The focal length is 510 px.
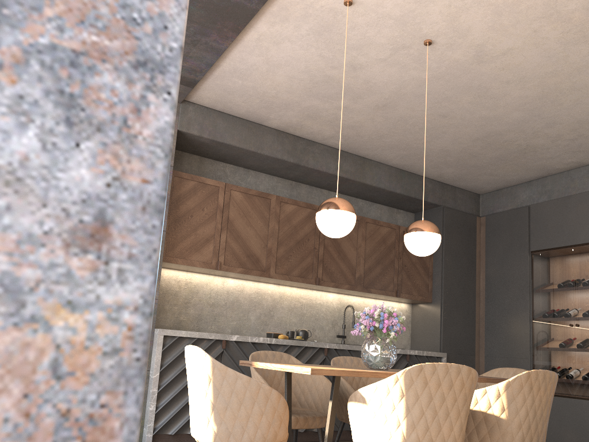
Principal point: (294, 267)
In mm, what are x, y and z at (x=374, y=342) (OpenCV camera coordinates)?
(470, 436, 2973)

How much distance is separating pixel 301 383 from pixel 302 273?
6.26ft

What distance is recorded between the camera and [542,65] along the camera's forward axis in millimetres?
3772

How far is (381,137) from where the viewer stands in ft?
17.0

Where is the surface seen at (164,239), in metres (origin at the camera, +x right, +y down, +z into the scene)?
(-1.13, -0.24, 4.44)

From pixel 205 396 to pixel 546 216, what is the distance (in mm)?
4971

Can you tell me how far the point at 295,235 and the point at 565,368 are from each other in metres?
3.20

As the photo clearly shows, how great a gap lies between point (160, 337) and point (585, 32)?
382 centimetres

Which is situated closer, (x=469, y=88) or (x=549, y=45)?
(x=549, y=45)

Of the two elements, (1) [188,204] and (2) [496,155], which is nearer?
(1) [188,204]

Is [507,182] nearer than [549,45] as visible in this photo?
No

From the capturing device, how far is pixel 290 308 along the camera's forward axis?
558 centimetres

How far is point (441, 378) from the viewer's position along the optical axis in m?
2.14

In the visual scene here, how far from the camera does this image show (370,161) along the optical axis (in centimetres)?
577

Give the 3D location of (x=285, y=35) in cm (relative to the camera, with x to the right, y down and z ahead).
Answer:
(-6, -165, 363)

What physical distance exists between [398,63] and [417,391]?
2.73 metres

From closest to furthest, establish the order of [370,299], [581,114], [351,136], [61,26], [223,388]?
[61,26] < [223,388] < [581,114] < [351,136] < [370,299]

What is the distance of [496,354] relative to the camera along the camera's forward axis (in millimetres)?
6119

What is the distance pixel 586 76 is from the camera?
3.87 m

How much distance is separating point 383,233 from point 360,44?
104 inches

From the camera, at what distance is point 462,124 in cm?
478

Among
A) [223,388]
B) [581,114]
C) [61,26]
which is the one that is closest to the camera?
[61,26]

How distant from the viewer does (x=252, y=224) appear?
5.06 m
